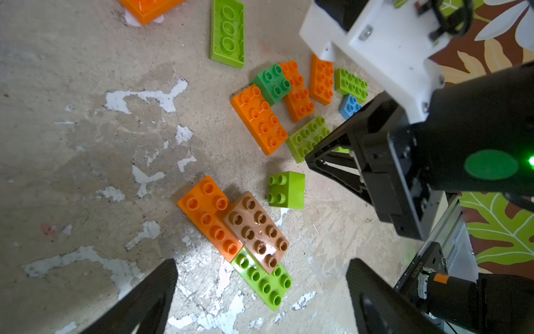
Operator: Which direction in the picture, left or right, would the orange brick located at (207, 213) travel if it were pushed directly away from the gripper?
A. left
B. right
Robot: A
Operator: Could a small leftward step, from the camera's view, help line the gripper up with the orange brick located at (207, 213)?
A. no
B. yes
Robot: B
